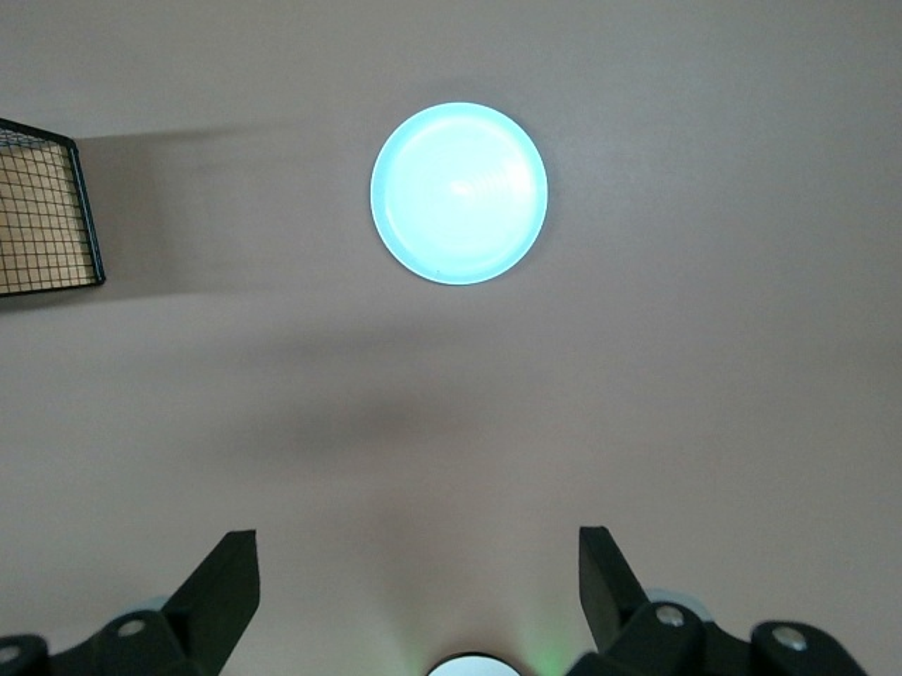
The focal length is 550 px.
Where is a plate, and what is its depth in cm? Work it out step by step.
Position in the image: (458, 189)
Edge pixels: (459, 103), (459, 283)
Apparent size = 283 − 103 = 180 px
Real size ≈ 18.7 cm
Distance from the camera = focal length × real size ÷ apparent size = 550 × 18.7 ÷ 180 = 57.1 cm
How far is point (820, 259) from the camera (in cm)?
58.7
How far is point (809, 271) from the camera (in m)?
0.590
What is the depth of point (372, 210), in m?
0.590
